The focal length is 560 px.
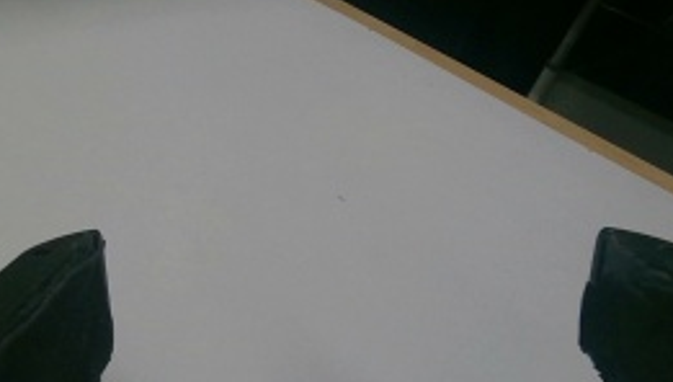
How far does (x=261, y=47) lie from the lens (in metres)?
0.383

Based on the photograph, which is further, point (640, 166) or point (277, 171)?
point (640, 166)

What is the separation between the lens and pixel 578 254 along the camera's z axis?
301 mm

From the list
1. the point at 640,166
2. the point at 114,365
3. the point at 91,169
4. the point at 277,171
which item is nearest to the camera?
the point at 114,365

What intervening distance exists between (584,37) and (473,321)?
154.8 cm

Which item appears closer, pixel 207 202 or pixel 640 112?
pixel 207 202

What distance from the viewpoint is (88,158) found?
0.231m

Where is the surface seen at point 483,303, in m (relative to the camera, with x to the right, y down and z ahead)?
(0.062, 0.048, 0.242)

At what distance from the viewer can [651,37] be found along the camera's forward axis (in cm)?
151.4

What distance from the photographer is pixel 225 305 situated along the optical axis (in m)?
0.193

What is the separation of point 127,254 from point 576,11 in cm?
158.7

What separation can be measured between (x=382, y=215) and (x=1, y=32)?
0.730 feet

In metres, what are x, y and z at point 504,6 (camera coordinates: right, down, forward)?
(0.471, -0.521, 1.651)

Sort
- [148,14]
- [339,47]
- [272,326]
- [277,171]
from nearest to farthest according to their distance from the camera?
1. [272,326]
2. [277,171]
3. [148,14]
4. [339,47]

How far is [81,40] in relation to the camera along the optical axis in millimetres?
311

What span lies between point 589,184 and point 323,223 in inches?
8.33

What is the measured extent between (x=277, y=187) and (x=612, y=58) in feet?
5.085

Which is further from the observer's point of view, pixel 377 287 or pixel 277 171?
pixel 277 171

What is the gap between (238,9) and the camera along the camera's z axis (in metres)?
0.427

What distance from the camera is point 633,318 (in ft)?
0.271

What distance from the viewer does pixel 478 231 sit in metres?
0.287

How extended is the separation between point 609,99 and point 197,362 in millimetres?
1634

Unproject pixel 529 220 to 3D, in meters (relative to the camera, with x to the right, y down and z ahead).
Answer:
(0.105, 0.017, 0.314)
